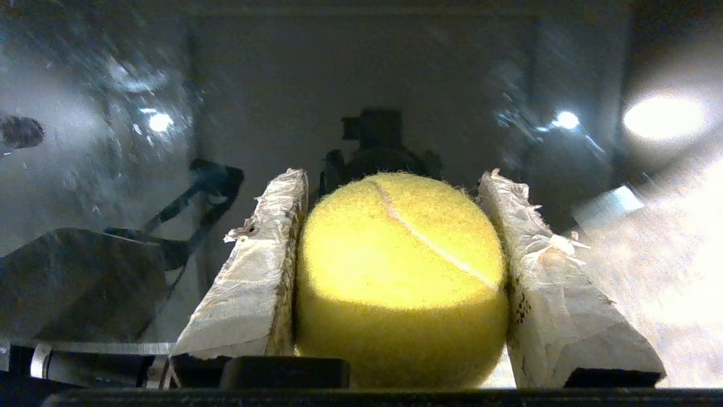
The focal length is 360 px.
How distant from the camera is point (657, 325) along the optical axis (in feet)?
0.60

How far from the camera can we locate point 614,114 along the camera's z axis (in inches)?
6.46

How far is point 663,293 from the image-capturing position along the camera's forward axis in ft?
0.59

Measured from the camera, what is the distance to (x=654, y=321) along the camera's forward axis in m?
0.18

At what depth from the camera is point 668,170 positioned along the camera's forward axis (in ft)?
0.55

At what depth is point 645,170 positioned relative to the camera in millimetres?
168
